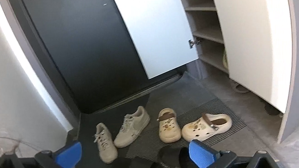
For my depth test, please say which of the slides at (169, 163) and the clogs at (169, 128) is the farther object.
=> clogs
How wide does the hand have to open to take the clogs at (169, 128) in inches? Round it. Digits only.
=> 4
